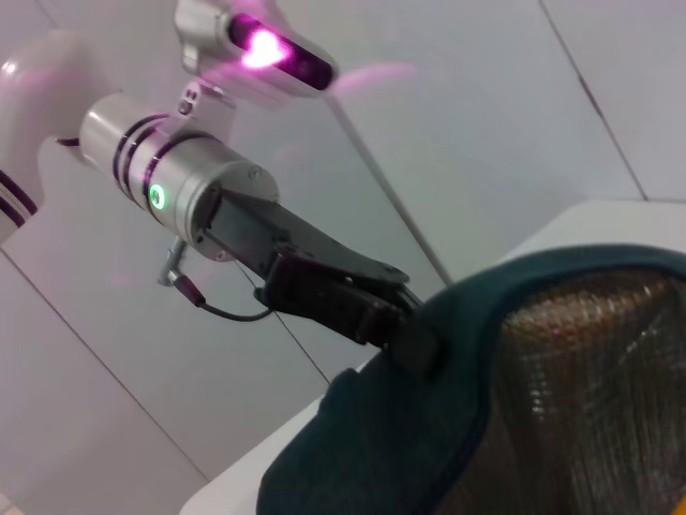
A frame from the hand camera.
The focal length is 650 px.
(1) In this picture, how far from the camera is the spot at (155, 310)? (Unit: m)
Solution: 1.41
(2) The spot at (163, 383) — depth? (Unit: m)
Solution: 1.46
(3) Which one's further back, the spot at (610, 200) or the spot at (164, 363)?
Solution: spot at (164, 363)
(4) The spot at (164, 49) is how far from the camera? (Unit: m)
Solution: 1.29
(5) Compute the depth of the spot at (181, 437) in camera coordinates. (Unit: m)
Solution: 1.50
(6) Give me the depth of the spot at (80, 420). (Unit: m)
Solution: 1.44
